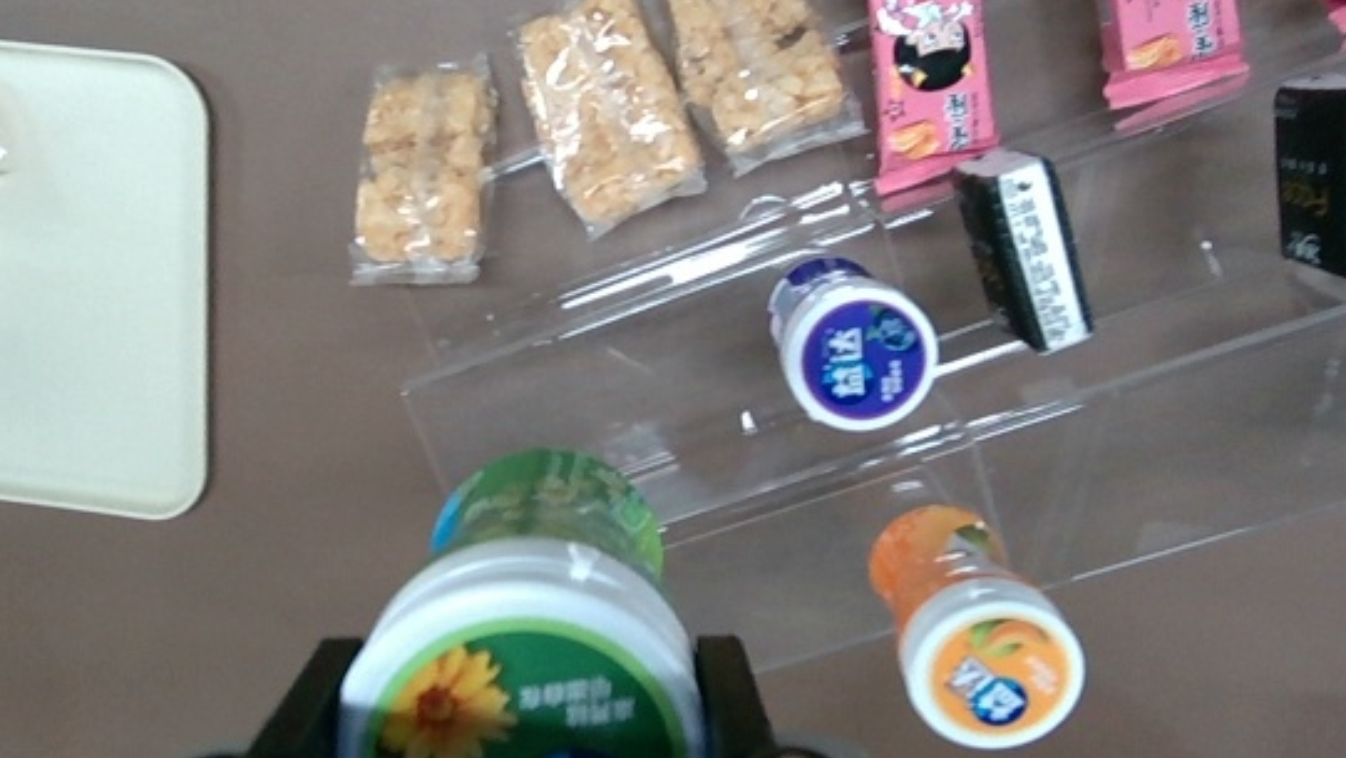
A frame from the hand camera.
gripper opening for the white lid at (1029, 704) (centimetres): 5
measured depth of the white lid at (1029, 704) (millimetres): 310
